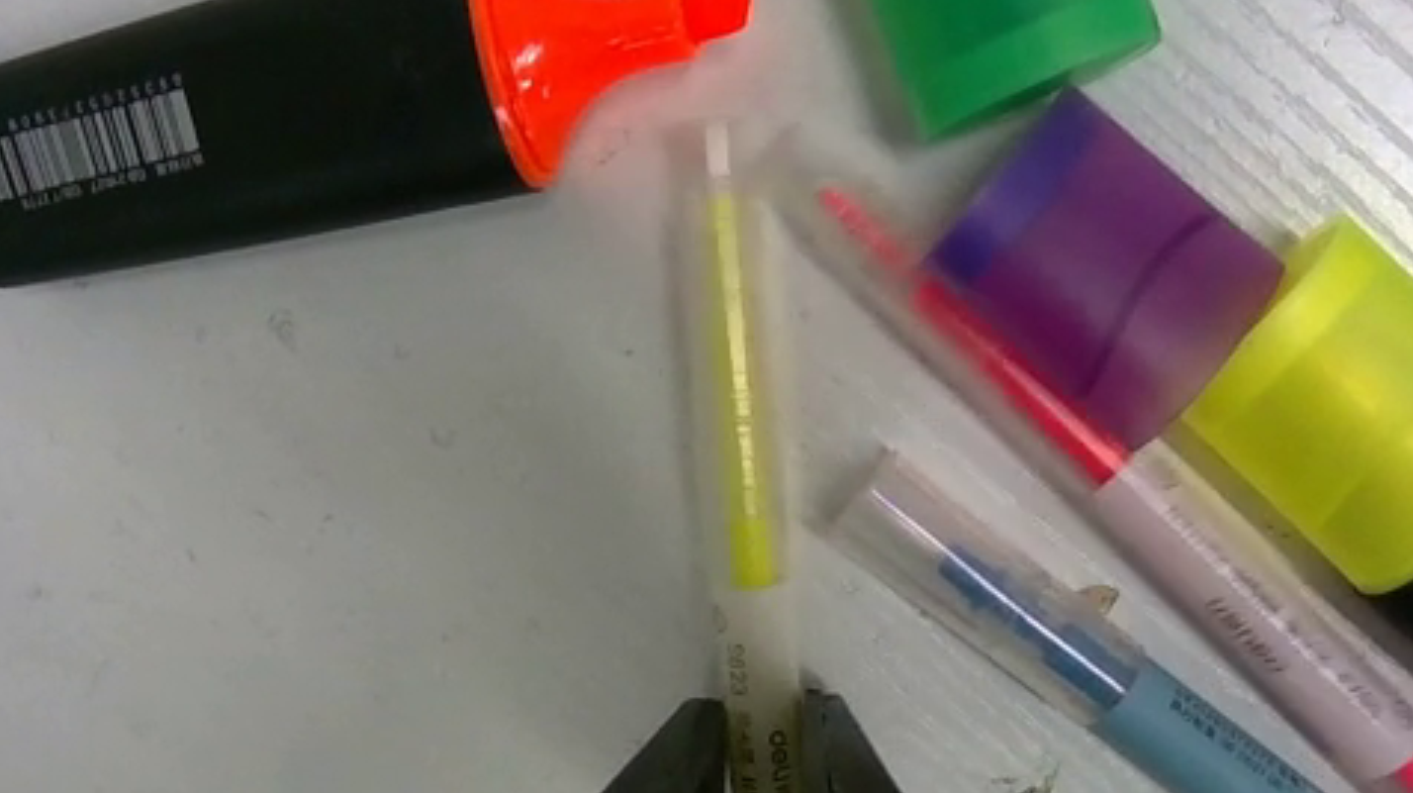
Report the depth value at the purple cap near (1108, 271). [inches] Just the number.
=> 4.7
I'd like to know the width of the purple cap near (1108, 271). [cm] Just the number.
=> 3.0
